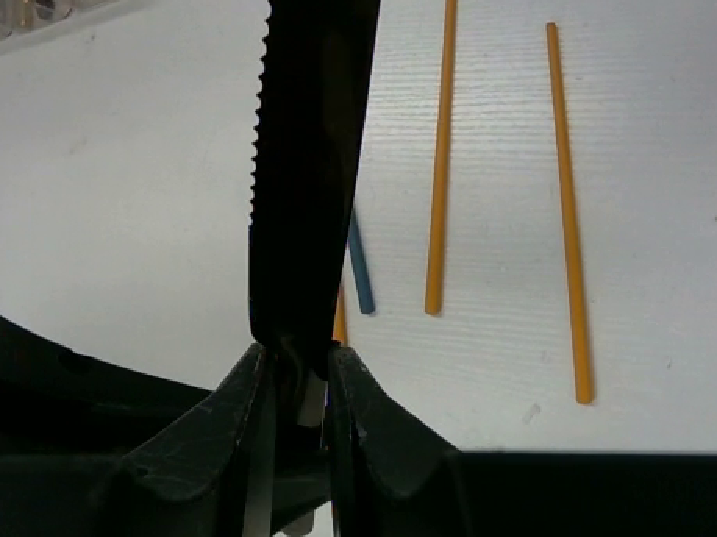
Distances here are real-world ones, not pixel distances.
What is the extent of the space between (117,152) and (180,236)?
91 millimetres

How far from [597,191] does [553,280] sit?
47 mm

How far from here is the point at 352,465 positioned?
0.082 meters

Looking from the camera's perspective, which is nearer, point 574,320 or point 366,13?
point 366,13

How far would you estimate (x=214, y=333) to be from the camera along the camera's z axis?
407 millimetres

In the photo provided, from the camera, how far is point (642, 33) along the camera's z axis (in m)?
0.297

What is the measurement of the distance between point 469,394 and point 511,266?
2.80 inches

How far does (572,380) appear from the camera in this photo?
12.24 inches

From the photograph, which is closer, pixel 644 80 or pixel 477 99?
pixel 644 80

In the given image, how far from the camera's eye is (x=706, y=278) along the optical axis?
28.6 cm

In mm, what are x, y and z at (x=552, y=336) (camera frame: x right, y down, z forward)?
(95, 34, 315)

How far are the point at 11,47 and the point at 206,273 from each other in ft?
0.962

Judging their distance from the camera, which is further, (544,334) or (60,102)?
(60,102)

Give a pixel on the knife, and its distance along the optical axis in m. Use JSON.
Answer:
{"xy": [313, 119], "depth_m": 0.112}

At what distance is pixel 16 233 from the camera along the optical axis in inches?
19.79

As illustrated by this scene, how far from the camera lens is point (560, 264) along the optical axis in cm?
31.3

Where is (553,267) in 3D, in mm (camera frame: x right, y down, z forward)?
(96, 0, 314)

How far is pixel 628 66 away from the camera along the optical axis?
0.983 ft
